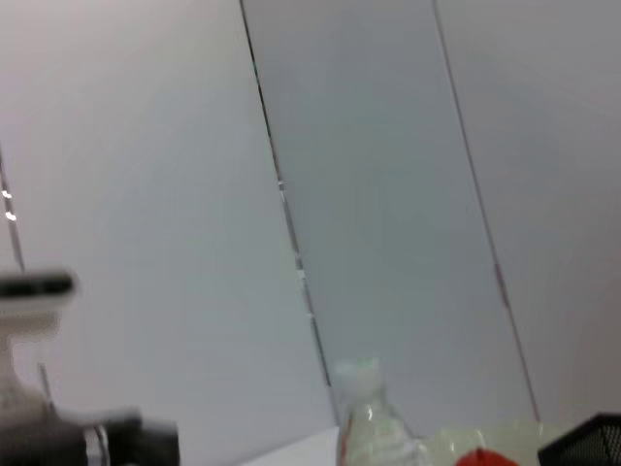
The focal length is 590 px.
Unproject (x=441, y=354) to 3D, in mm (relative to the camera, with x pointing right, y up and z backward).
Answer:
(155, -149, -729)

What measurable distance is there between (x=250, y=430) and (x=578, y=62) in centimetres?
66.8

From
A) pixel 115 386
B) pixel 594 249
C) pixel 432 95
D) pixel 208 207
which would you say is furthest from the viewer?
pixel 208 207

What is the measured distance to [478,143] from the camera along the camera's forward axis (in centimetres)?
63.6

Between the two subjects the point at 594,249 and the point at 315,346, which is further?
the point at 315,346

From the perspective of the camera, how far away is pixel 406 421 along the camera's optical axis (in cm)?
80.4

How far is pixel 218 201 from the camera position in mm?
928

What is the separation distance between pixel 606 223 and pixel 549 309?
10.8 cm

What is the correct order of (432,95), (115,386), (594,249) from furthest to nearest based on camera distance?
(115,386), (432,95), (594,249)

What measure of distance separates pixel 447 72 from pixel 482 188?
13.7 centimetres

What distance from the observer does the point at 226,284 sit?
91.3cm

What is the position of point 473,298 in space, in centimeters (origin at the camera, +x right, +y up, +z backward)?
(17.9, -7.3, -67.3)

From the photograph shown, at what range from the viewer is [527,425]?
0.576 metres

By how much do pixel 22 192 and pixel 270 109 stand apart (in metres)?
0.398

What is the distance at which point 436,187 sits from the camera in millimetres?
697

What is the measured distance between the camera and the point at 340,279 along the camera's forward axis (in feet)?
2.912

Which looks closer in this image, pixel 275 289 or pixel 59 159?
pixel 59 159

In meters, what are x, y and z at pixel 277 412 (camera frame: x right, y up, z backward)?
(-0.061, -0.277, -0.918)

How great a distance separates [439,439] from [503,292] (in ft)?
0.552

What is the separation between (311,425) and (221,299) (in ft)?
0.818

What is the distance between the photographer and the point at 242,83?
97.9 centimetres

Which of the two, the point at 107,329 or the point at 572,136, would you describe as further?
the point at 107,329

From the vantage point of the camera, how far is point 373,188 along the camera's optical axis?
2.600 ft
